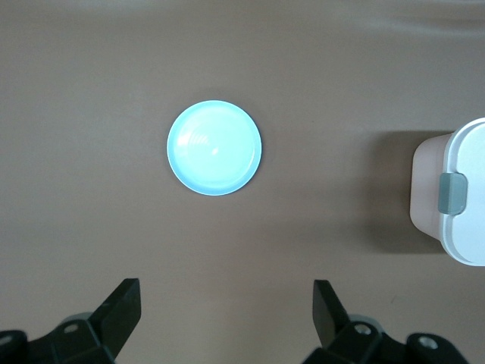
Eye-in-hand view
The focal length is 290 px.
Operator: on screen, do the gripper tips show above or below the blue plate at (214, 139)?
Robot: below
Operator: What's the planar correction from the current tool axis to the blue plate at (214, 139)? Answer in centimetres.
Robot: left 5.0 centimeters, then up 11.5 centimeters
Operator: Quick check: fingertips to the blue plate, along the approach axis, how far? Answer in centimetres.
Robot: 43.2 centimeters
